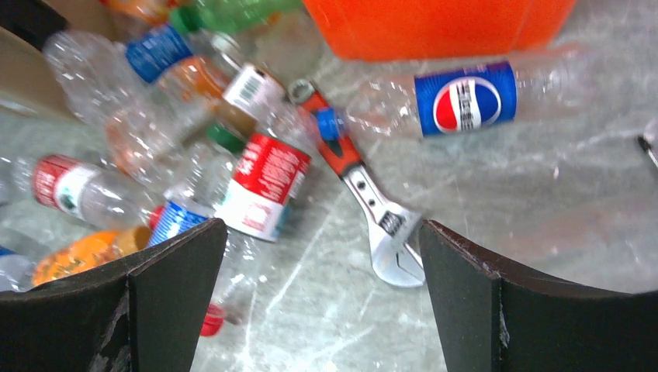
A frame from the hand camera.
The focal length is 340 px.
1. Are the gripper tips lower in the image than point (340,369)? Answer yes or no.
No.
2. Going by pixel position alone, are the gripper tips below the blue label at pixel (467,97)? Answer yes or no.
Yes.
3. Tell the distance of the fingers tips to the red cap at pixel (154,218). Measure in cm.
Approx. 29.3 centimeters.
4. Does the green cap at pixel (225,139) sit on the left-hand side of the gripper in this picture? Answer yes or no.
Yes.
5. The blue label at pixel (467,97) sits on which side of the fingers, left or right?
Right.
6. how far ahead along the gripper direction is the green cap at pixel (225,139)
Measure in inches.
Approx. 7.3 inches.
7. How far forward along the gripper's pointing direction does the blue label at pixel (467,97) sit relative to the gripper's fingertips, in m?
Approx. 0.149 meters.
